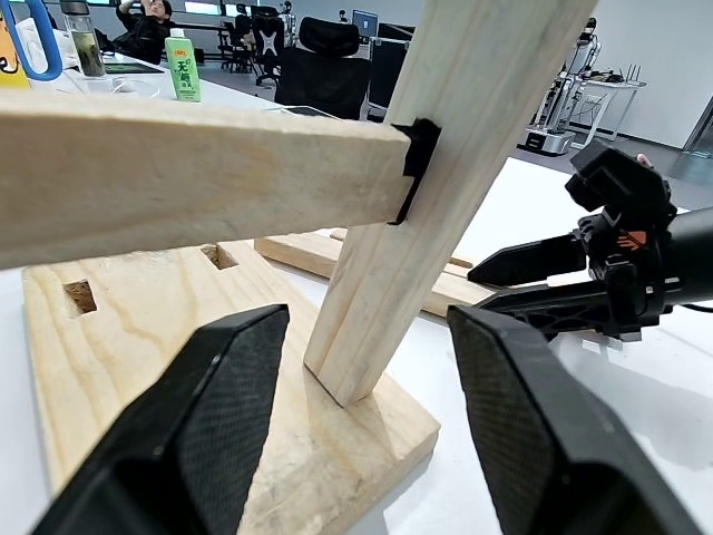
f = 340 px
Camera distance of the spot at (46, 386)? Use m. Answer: The spot at (46, 386) sits about 0.152 m away.
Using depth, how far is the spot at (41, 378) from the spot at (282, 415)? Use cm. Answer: Straight line: 11.5 cm.
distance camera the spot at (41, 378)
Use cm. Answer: 15.6 cm, roughly.
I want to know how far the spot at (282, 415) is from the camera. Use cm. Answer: 15.0 cm.
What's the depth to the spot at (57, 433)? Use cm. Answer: The camera is 13.7 cm from the spot at (57, 433).
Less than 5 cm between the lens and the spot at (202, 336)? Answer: No
